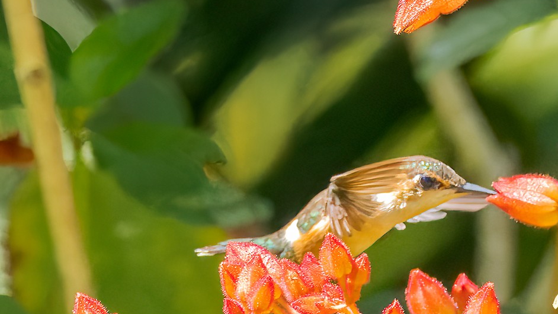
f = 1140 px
Is the distance from the camera to the spot at pixel (174,186) greater than the distance to the hummingbird located at (372,206)? (yes/no)
Yes
Find the distance between the spot at pixel (22,225) and the camera. Tell me briefly.
0.468 metres or so.
how far away is the hummingbird located at (372,206) from the spot at pixel (174,186)
Tell me briefly.
~0.140 metres
How far does the spot at pixel (141,138) lie from the point of view of this shot? Answer in a sentence.
I'd say 0.451 metres.
